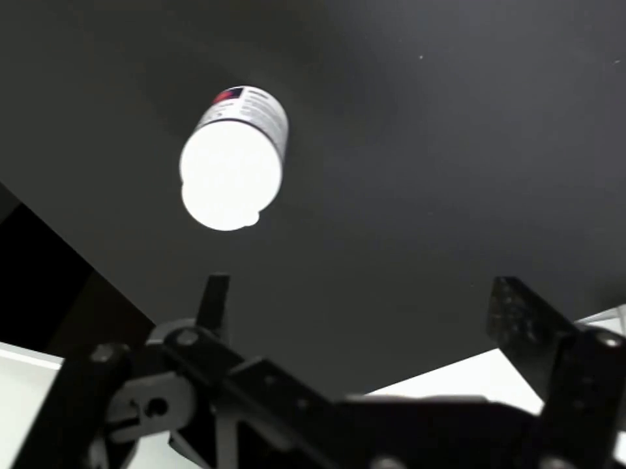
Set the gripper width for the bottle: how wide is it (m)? Best guess: 0.056 m.
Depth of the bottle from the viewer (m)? It's roughly 0.248 m from the lens.
